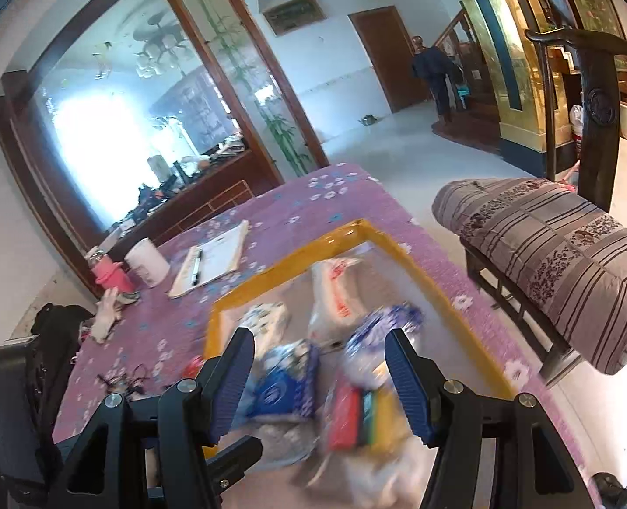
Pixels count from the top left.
Q1. How much is the distance from the red pack seen at column 344, row 415 to the notepad seen at column 218, row 257? A rough figure will do.
A1. They're about 460mm apart.

Q2. How far is pixel column 329, row 114 located from the purple tablecloth seen at column 313, row 205? A rough figure will do.
A2. Looks like 4111mm.

Q3. From the camera, how far is the red pack seen at column 344, row 415? A rough figure will do.
A3. Somewhere near 157mm.

Q4. Tell me whether the notepad seen at column 218, row 257 is closer to the camera than pixel column 274, row 338. Reply YES or NO.
A4. NO

Q5. From where this photo was taken, how far away is the purple tablecloth seen at column 313, row 205? A rough figure will do.
A5. Its depth is about 539mm.

Q6. How far off is pixel column 300, row 69 from whoever took this picture? A rough figure will do.
A6. It's about 3568mm away.

Q7. Which one is farther, camera-wise: pixel column 236, row 203 or pixel column 496, row 130?
A7. I'd go with pixel column 496, row 130.

Q8. am i right that pixel column 347, row 164 is further from camera than pixel column 435, row 302
Reply YES or NO.
A8. YES

